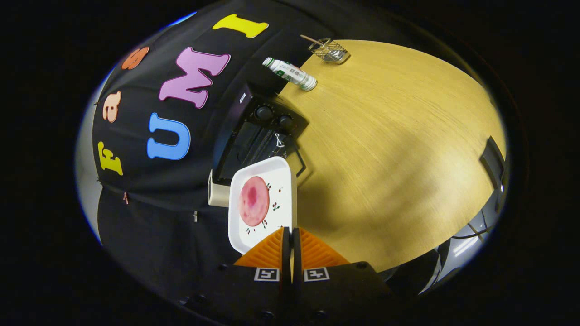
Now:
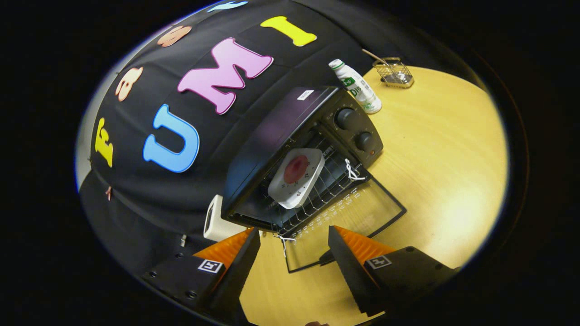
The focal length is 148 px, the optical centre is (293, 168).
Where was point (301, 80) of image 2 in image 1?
[258, 68]
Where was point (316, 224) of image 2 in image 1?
hidden
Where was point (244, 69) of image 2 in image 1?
[208, 70]
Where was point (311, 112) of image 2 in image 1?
[239, 115]
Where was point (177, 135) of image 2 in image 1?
[171, 132]
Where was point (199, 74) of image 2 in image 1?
[172, 83]
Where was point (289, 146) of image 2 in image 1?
[234, 135]
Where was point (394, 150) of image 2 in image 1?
[316, 121]
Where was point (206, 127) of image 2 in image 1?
[192, 120]
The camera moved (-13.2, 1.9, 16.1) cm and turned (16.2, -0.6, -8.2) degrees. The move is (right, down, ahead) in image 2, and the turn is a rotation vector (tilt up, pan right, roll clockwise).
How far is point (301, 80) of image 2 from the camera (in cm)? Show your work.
Match in image 1: (258, 68)
Lens distortion: too large to triangulate
Depth by eye ≈ 55.4 cm
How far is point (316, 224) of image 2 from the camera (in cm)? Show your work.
Match in image 1: hidden, so can't triangulate
Depth by eye ≈ 31.2 cm
